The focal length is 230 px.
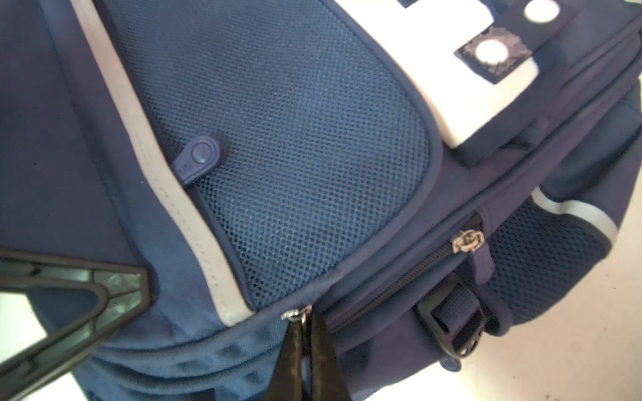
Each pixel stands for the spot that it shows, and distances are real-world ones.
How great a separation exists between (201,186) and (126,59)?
0.077 m

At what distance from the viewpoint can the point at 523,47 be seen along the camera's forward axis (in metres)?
0.094

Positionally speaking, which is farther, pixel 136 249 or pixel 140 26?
pixel 140 26

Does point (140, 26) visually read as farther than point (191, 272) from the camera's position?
Yes

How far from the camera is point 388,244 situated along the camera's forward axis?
9.2 centimetres

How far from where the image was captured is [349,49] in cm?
10.2

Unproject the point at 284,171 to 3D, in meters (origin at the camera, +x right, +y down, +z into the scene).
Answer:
(-0.010, -0.011, 0.092)

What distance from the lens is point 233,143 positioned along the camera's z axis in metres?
0.096

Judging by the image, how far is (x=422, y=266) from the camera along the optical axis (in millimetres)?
105

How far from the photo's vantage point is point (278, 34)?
0.356 feet

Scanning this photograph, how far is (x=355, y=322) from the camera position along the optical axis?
0.354 feet

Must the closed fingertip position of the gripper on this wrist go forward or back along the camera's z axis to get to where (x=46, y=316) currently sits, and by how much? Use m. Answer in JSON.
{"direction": "back", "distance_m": 0.025}

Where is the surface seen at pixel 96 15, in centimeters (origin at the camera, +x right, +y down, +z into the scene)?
(-11.0, -8.9, 11.6)

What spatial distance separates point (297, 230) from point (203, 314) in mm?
47

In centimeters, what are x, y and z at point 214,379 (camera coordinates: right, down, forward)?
(-3.9, 7.0, 9.3)

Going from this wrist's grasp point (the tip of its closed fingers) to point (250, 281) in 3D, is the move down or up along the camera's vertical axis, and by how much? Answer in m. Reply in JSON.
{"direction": "up", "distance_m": 0.020}

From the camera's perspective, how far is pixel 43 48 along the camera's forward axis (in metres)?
0.105

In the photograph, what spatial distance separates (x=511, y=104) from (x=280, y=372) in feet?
0.407

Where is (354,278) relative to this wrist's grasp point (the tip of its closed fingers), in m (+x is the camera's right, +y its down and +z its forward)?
(0.020, -0.019, 0.000)

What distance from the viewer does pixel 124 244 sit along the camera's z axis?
8.9cm

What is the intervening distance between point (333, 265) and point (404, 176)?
0.138 feet

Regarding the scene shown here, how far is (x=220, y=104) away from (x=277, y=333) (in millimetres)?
94

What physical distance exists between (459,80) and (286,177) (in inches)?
3.22

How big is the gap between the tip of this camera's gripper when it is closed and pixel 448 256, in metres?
0.075
